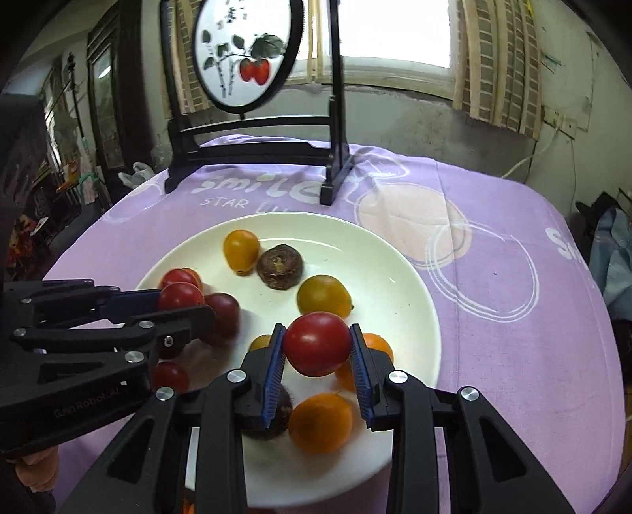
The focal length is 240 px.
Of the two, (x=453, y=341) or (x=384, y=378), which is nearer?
(x=384, y=378)

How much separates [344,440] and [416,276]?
0.133 m

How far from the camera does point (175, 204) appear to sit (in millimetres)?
357

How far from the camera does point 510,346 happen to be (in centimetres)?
15.6

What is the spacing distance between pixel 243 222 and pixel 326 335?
191mm

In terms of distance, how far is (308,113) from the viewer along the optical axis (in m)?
0.878

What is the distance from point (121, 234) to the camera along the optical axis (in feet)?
1.017

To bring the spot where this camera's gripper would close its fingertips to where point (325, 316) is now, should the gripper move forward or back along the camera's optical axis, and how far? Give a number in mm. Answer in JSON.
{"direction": "back", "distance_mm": 21}

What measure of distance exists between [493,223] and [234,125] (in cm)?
44.6

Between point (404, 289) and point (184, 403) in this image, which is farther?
point (404, 289)

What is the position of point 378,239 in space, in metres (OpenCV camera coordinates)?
(0.056, -0.027, 0.220)

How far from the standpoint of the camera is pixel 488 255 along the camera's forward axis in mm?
232

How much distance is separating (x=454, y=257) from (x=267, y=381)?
235 mm

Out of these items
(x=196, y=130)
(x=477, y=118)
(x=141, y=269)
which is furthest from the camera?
(x=477, y=118)

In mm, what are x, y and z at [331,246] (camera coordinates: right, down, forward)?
(14, -23, 242)

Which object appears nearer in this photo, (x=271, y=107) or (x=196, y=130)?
(x=196, y=130)

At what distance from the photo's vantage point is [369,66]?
68.4 cm

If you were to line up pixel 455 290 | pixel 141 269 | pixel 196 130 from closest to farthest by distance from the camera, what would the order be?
pixel 455 290, pixel 141 269, pixel 196 130

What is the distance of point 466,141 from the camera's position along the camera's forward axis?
72.5 cm

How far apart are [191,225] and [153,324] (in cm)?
25.5

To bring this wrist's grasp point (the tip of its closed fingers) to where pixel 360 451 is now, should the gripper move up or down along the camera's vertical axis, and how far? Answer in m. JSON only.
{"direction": "down", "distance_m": 0.069}

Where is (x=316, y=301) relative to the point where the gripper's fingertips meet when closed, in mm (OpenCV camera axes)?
(-2, -14, 44)

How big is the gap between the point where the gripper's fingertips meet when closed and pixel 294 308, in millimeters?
77

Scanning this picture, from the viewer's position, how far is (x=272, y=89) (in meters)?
0.274

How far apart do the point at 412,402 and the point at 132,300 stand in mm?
153

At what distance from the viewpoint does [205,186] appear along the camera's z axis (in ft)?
1.304

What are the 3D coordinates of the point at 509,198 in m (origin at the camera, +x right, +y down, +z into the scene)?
(0.334, -0.123, 0.313)
